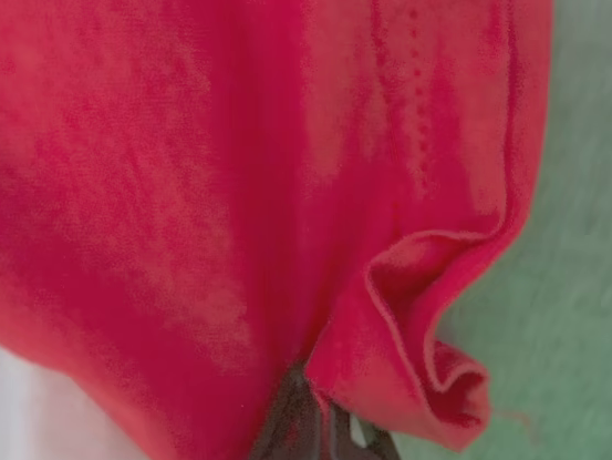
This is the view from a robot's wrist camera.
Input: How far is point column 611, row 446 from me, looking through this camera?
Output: Around 8.4 centimetres.
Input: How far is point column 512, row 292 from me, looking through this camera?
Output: Around 8.4 centimetres.
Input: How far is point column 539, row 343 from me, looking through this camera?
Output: Around 8.5 centimetres.
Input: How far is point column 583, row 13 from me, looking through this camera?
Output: Around 7.1 centimetres.
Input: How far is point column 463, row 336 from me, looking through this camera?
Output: Around 8.9 centimetres.
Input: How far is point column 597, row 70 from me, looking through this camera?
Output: Around 7.2 centimetres.
